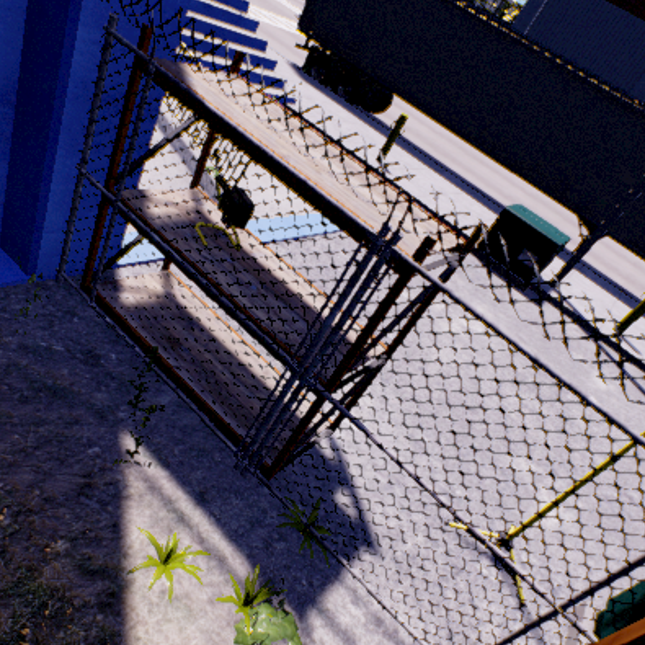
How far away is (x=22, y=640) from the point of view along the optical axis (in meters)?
2.41

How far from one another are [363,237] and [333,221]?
0.73 ft

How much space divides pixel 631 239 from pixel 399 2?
9771mm

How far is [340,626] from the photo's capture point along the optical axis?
3368 millimetres

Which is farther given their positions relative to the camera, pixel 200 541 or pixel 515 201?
pixel 515 201

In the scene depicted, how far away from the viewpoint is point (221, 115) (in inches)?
134

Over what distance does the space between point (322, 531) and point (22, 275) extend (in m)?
3.42

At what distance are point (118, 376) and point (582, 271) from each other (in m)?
14.2

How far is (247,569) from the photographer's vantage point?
11.0 ft

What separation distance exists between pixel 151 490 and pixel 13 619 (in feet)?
3.82

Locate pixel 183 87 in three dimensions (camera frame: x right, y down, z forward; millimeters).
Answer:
(-915, -1491, 3511)

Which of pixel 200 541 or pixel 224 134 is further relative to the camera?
pixel 224 134

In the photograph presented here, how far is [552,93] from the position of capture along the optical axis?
1574 centimetres

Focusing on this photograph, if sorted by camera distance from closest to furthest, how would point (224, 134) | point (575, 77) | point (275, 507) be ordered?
point (224, 134)
point (275, 507)
point (575, 77)

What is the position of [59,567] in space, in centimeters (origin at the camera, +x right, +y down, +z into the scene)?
(-154, 143, 278)

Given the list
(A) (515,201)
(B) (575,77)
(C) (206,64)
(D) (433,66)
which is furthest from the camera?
(A) (515,201)

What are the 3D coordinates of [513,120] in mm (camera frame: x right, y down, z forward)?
(5359, -5646, 16337)

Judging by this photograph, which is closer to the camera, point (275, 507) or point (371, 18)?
point (275, 507)

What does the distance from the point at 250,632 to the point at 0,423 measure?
85.0 inches

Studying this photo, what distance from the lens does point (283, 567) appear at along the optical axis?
11.5 feet

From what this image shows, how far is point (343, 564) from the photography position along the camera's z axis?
3648mm

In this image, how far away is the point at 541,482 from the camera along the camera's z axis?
6052mm

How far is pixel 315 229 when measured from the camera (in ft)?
28.6
